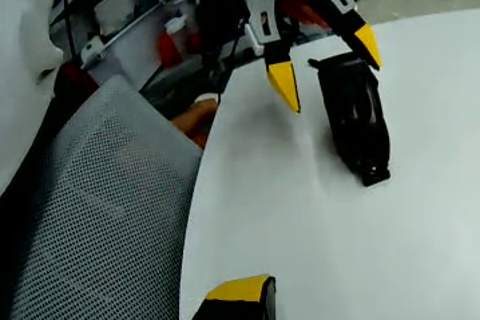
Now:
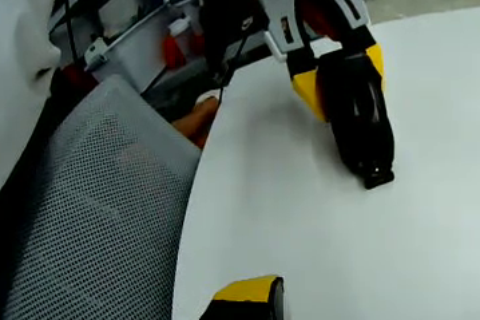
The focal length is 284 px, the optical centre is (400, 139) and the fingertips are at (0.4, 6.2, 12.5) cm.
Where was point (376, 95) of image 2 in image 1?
[373, 98]
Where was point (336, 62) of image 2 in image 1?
[335, 66]
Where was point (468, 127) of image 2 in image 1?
[460, 129]
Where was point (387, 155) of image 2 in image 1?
[383, 154]
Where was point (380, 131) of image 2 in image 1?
[377, 132]
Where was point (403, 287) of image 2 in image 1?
[399, 282]
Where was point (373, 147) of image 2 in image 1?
[369, 147]
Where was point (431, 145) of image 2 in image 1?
[424, 144]
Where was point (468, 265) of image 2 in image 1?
[462, 265]
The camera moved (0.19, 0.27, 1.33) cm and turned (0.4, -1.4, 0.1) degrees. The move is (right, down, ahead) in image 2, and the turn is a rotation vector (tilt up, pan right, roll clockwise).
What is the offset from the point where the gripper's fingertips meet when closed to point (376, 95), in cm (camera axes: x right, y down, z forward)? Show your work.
In image 1: (373, 98)
Lens distortion: small
Without the rotation = (373, 98) rotated by (-0.4, 1.4, -0.1) degrees = (380, 100)
Shift in y = 100 - 95 = 5 px, too small to triangulate
Depth ≈ 21.4 cm
Right of the camera = (x - centre x) · depth / focal length = (376 - 400) · 21.4 / 284 = -1.8 cm
Down from the camera = (y - centre y) · depth / focal length = (95 - 139) · 21.4 / 284 = -3.3 cm
From the fingertips = (right, down, depth) - fingertips = (-1.8, -3.3, 21.4) - (0.4, 6.2, 12.5) = (-2.2, -9.5, 8.9) cm
Between the fingers? no
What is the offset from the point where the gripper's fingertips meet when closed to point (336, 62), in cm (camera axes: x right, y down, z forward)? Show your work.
In image 1: (335, 66)
Lens distortion: small
Without the rotation = (335, 66) rotated by (-0.4, 1.4, -0.1) degrees = (342, 69)
Shift in y = 69 - 62 = 7 px, too small to triangulate
Depth ≈ 21.3 cm
Right of the camera ≈ -5.1 cm
Down from the camera ≈ -6.0 cm
From the fingertips = (right, down, depth) - fingertips = (-5.1, -6.0, 21.3) - (0.4, 6.2, 12.5) = (-5.5, -12.2, 8.8) cm
Between the fingers? no
